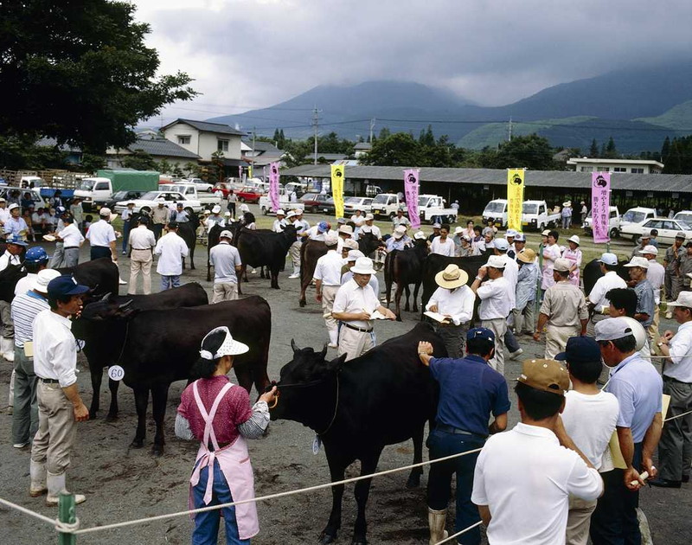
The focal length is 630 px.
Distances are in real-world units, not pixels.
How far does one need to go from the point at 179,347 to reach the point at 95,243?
25.3 feet

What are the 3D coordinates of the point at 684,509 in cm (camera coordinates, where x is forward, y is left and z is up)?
(570, -308, -216)

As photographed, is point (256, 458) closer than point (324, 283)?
Yes

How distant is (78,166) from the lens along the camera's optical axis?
4853 cm

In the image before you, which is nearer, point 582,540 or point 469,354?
point 582,540

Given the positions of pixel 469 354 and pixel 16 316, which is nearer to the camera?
pixel 469 354

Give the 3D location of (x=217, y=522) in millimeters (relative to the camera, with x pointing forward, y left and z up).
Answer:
(4070, 833, -1625)

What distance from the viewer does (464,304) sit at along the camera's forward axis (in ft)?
25.3

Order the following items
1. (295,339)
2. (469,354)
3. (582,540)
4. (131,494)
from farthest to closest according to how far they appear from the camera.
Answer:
1. (295,339)
2. (131,494)
3. (469,354)
4. (582,540)

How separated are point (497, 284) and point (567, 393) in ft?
13.8

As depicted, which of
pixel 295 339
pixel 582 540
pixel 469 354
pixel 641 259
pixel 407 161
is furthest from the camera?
pixel 407 161

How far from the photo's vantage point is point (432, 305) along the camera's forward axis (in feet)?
25.7

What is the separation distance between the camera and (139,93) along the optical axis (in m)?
24.7

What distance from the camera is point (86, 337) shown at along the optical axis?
684 centimetres

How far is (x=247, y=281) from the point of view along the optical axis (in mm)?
17219

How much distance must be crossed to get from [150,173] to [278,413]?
125 ft

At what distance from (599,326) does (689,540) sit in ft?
7.14

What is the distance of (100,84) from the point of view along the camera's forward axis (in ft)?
73.4

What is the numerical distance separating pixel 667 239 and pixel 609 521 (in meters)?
28.9

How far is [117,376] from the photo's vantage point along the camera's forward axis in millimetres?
6270

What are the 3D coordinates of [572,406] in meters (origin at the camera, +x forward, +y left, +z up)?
(3.84, -1.38, -0.82)

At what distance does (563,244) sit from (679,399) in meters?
24.5

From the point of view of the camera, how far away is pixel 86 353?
7.00 metres
